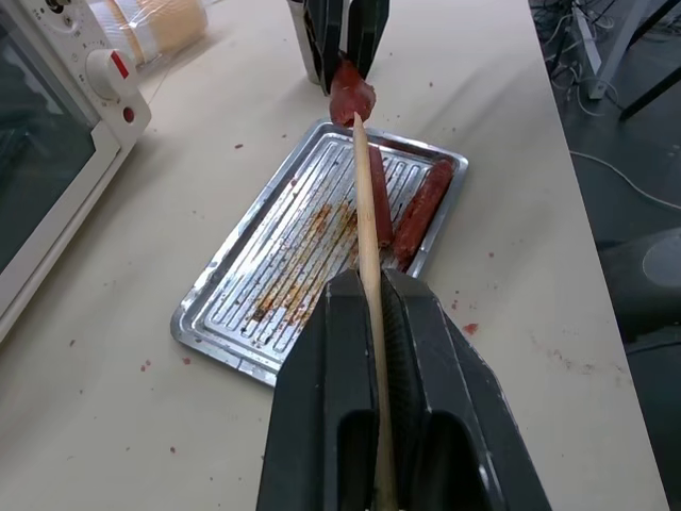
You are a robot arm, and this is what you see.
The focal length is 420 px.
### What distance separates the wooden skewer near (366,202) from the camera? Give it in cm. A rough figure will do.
About 12 cm from the camera.

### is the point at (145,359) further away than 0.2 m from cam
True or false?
True

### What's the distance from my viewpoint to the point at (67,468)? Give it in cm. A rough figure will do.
24 cm, roughly.

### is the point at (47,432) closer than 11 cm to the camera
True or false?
False

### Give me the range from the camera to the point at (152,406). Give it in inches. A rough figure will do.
The depth is 10 in.

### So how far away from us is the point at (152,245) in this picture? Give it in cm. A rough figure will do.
It's 32 cm away.

